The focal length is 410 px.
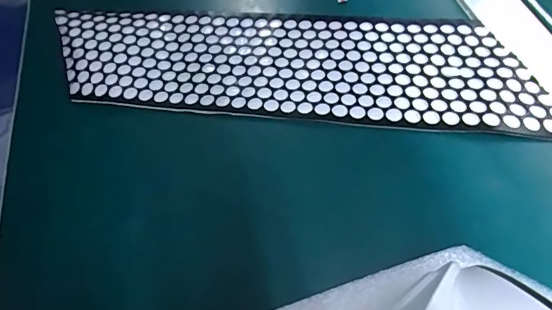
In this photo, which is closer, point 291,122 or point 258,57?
point 291,122

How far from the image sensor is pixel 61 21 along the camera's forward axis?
13.01 inches

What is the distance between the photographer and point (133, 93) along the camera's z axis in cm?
29.4

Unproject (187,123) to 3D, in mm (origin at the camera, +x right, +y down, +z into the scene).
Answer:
(-62, -22, 289)

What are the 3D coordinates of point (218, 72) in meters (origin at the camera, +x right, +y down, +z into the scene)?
(-0.042, -0.060, 0.299)

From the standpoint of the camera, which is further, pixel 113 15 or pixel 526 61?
pixel 113 15

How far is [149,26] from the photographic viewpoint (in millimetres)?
324

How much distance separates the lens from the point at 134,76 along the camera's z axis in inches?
11.84

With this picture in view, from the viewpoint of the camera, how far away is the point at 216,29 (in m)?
0.325

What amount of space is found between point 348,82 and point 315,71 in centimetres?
2.5

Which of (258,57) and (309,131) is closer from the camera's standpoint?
(309,131)

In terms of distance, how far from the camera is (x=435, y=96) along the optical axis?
27.5cm

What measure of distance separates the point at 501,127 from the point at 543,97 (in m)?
0.039

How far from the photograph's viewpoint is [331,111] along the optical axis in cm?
27.4

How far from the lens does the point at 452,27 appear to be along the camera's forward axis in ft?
0.993

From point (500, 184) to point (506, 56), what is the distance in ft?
0.324

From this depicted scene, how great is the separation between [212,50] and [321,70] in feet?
0.281

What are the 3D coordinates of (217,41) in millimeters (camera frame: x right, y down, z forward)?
(-45, -87, 316)

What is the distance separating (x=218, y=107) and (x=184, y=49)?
0.065 metres

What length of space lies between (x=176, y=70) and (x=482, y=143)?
0.214m

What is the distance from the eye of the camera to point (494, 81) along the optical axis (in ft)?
0.898
